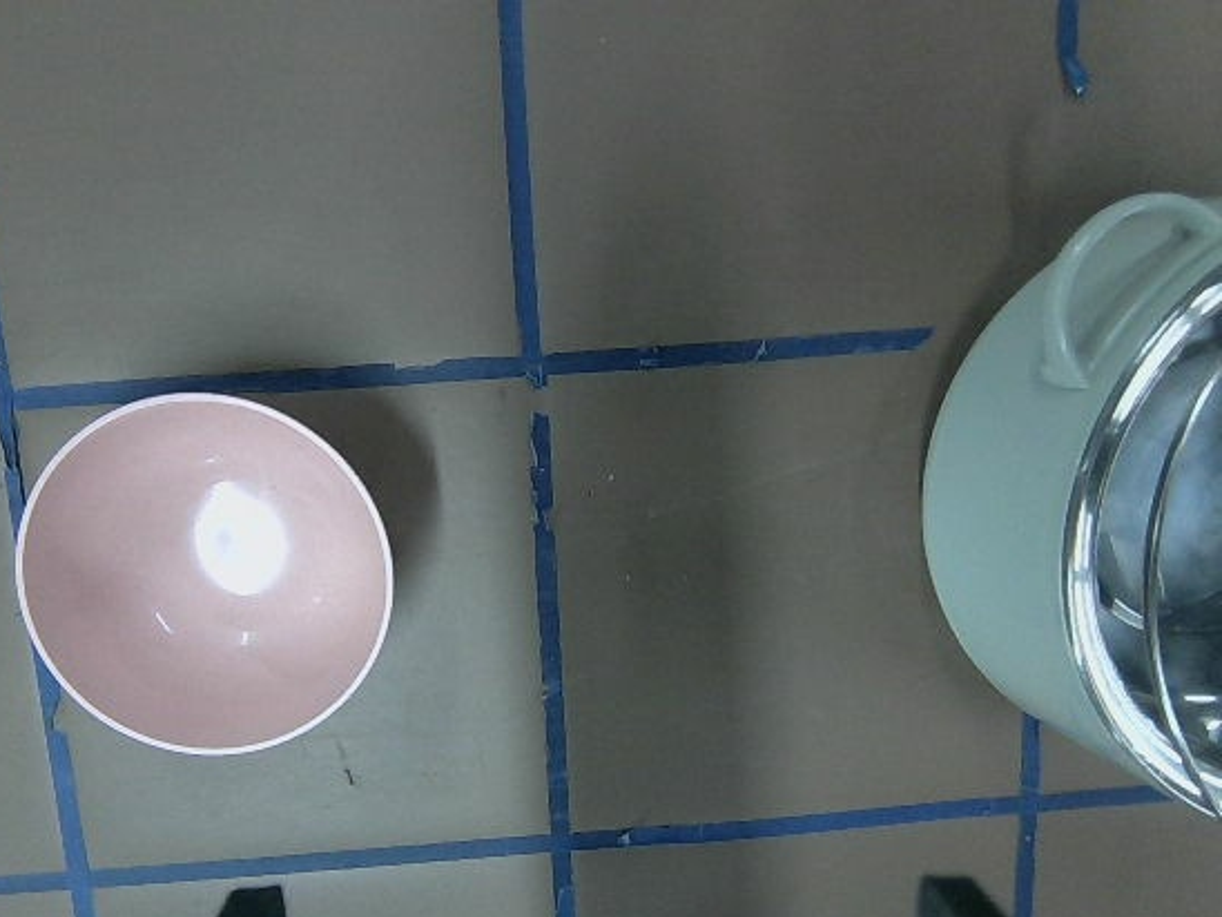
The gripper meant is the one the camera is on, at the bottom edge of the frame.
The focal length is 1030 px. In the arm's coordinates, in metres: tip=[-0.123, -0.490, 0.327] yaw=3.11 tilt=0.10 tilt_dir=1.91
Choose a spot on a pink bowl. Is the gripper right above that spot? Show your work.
Pink bowl: pixel (208, 574)
Going straight down, the gripper lands at: (515, 522)
Offset right in the image ~ -0.139 m
Offset up in the image ~ -0.020 m
Image right, in the arm's axes = (cos(yaw), sin(yaw)) = (cos(3.11), sin(3.11)) = (-1.000, 0.032)
Image up, in the arm's axes = (-sin(yaw), cos(yaw)) = (-0.032, -1.000)
Move = offset right * image right + offset up * image up = -0.139 * (-1.000, 0.032) + (-0.020) * (-0.032, -1.000) = (0.140, 0.016) m
Target = tip + move = (-0.123, -0.490) + (0.140, 0.016) = (0.017, -0.474) m
Distance to move = sqrt(0.140**2 + 0.016**2) = 0.141 m
Lined up (within 0.02 m)? 0.141 >= 0.02, so no
